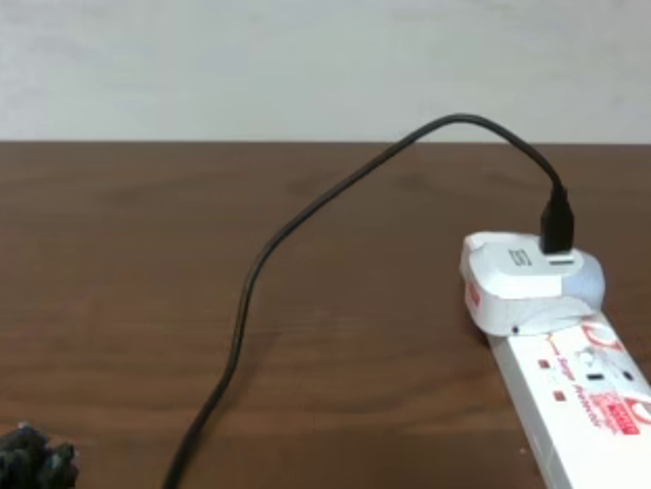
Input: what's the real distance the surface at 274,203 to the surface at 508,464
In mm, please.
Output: It comes to 285 mm.
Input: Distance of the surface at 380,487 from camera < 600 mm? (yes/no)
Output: yes
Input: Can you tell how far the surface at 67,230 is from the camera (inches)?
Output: Estimated at 19.3 in.
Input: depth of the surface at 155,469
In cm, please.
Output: Close to 30.9 cm.
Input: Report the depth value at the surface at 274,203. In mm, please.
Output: Around 527 mm.
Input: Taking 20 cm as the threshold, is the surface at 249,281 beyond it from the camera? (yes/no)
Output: yes
